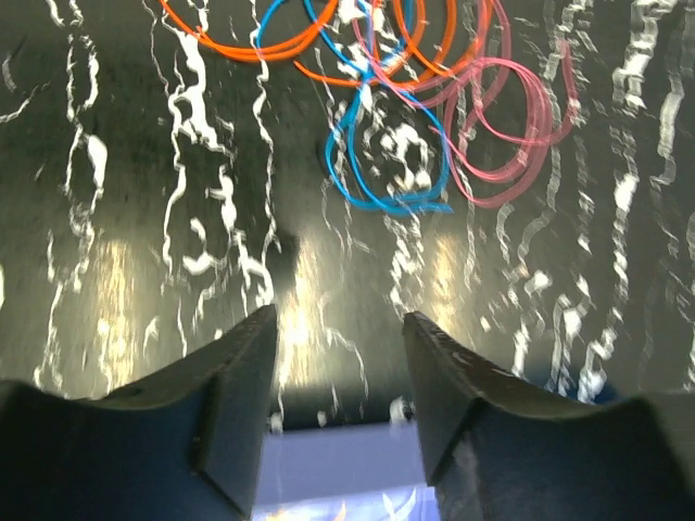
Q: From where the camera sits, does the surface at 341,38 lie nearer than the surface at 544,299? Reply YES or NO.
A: YES
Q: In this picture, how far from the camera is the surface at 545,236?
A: 31.6 cm
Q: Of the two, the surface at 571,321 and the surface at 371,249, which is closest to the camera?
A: the surface at 371,249
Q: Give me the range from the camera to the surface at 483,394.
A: 7.5 cm
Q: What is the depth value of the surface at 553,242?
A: 31.9 cm
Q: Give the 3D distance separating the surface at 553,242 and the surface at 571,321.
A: 6.8 cm
